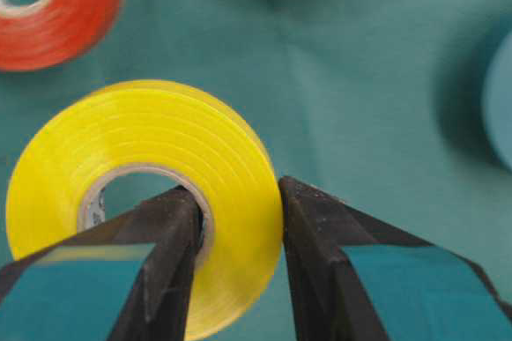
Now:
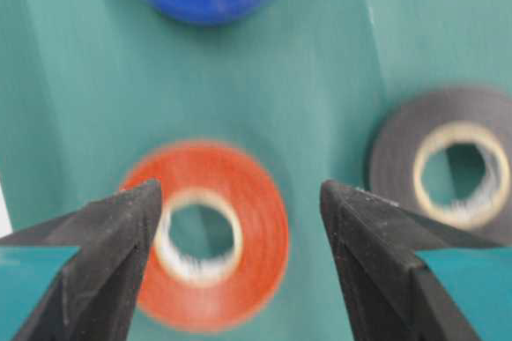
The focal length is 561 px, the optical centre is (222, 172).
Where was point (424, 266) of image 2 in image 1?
on the gripper
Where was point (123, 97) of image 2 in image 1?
out of view
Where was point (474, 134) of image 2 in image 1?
out of view
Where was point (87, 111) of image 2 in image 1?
out of view
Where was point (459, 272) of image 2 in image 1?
on the gripper
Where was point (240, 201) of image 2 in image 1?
out of view
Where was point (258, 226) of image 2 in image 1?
out of view
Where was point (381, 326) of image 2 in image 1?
on the gripper
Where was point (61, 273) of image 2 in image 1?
on the gripper
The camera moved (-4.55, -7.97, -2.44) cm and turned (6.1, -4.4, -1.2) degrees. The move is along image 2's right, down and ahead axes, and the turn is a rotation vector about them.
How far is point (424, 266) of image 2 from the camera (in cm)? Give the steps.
Same point in image 1: it moves with the camera, so can't triangulate
Estimated depth ≈ 9.5 cm
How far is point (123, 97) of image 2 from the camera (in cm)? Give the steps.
Same point in image 1: out of view, so can't triangulate
Estimated depth ≈ 24.2 cm
